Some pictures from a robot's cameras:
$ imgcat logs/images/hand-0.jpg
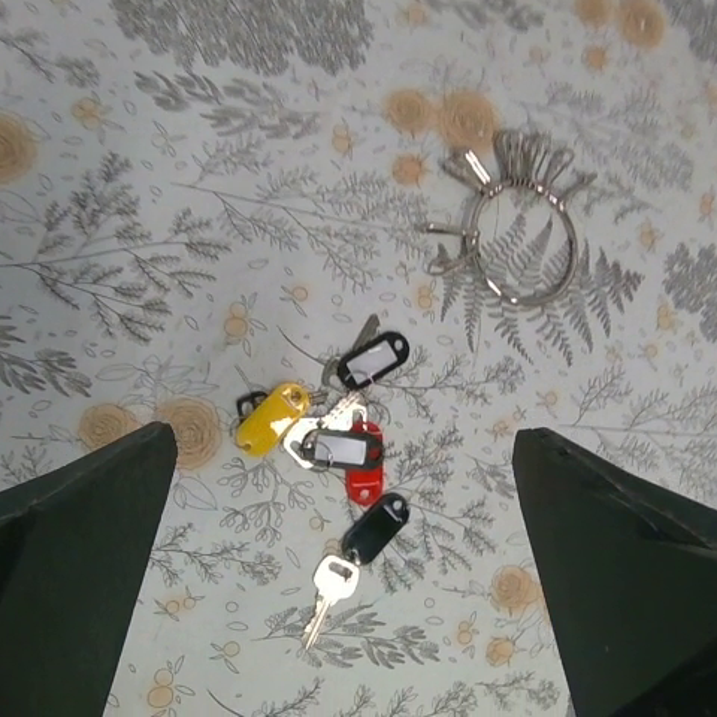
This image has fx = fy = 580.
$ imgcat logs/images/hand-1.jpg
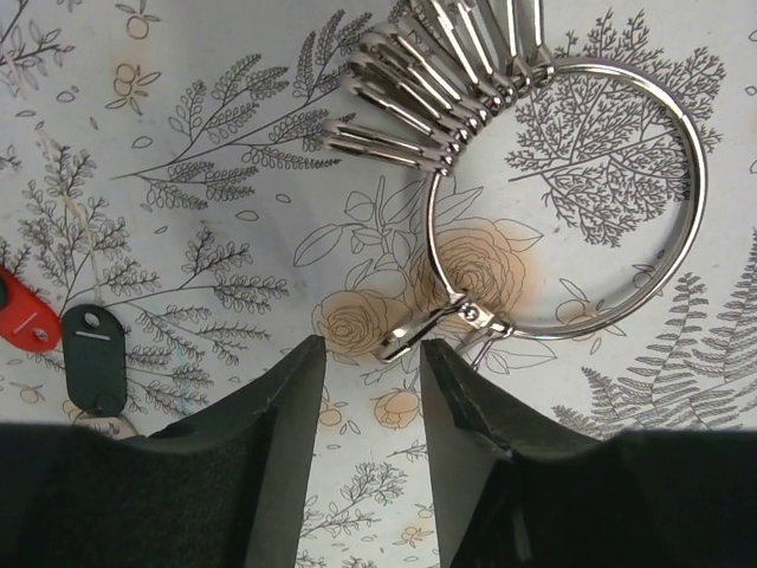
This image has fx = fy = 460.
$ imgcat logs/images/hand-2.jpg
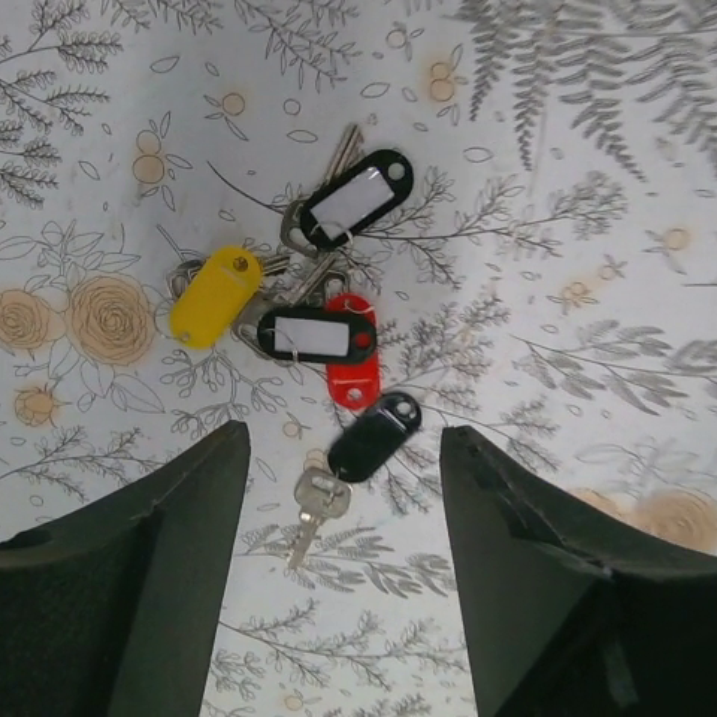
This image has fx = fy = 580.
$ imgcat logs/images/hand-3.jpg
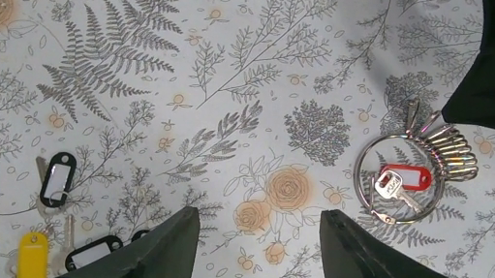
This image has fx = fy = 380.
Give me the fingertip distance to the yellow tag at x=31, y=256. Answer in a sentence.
The yellow tag at x=31, y=256 lies roughly 25.3 cm from the fingertips.
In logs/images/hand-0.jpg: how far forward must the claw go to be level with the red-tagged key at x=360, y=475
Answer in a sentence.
The approach-axis offset between the TCP and the red-tagged key at x=360, y=475 is 8.6 cm.
